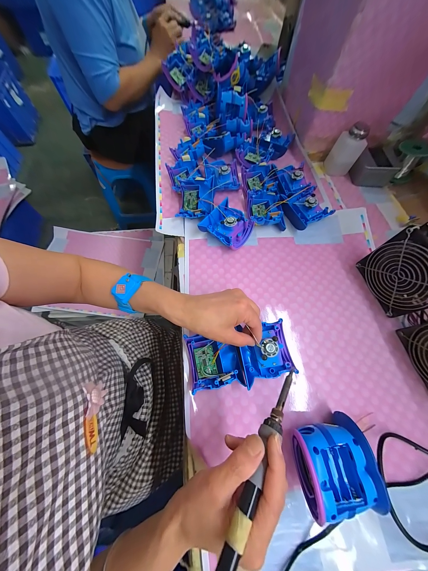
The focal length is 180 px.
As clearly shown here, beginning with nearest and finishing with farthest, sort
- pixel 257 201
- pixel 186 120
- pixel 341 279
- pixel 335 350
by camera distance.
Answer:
pixel 335 350 → pixel 341 279 → pixel 257 201 → pixel 186 120

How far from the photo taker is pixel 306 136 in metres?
0.454

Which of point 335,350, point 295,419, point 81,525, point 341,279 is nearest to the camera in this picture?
point 81,525

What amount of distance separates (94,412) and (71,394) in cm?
3.5

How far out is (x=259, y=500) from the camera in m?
0.154

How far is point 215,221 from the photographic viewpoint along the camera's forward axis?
15.72 inches

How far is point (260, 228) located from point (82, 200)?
1698 millimetres

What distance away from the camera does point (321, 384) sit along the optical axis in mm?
295

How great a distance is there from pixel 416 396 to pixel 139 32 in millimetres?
1297

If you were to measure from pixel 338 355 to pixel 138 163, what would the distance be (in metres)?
1.123

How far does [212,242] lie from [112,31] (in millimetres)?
737

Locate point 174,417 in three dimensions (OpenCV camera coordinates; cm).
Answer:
(-9.1, 30.2, 42.2)

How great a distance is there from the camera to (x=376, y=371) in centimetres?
30.4

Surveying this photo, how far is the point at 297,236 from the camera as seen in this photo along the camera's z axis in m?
0.412

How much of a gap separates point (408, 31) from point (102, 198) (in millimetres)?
1636

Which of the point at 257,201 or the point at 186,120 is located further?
the point at 186,120

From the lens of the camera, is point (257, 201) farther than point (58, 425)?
Yes

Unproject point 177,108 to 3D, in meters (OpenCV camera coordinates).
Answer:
(-0.115, -0.563, 0.585)

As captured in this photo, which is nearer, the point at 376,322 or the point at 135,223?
the point at 376,322

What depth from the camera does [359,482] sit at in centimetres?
20.9

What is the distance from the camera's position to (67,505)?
159 mm

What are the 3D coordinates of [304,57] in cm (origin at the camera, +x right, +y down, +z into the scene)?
(25.7, -64.8, 52.2)

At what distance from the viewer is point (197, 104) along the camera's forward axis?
0.551 meters
